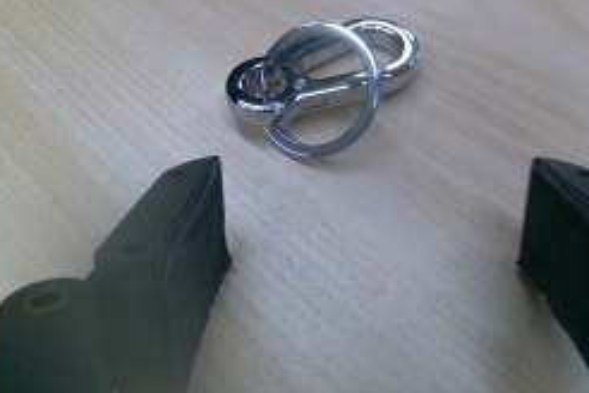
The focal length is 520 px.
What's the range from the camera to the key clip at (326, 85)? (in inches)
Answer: About 5.0 in
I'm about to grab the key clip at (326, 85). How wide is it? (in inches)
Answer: About 1.2 in
